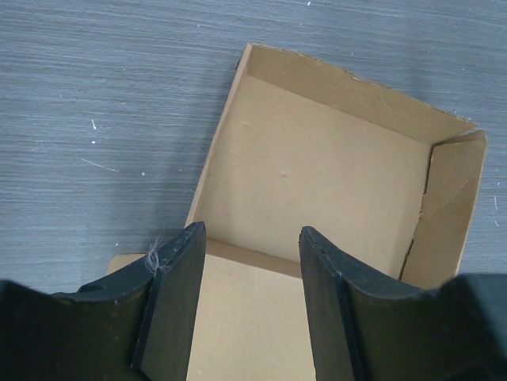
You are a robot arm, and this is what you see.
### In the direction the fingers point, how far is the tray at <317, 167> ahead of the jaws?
About 15.8 cm.

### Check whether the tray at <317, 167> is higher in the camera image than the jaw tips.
Yes.

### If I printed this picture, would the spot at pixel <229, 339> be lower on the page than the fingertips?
Yes.

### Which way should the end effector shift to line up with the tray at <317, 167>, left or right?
Right.

